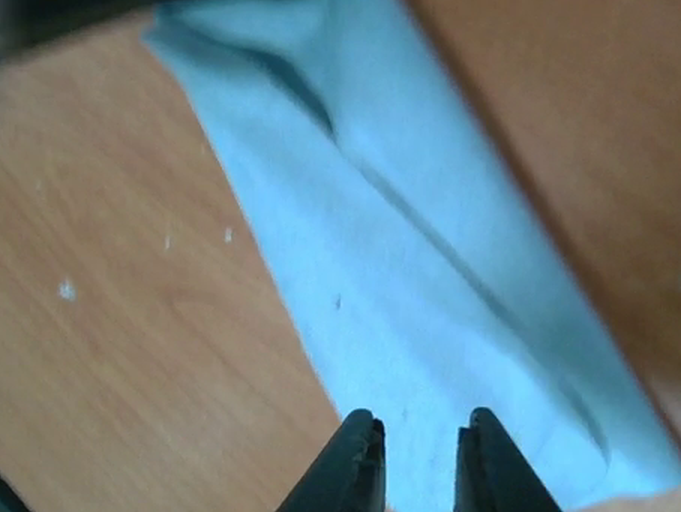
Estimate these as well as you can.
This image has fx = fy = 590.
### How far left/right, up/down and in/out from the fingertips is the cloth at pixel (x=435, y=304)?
right by 0.3 cm, up by 0.2 cm, forward by 3.2 cm

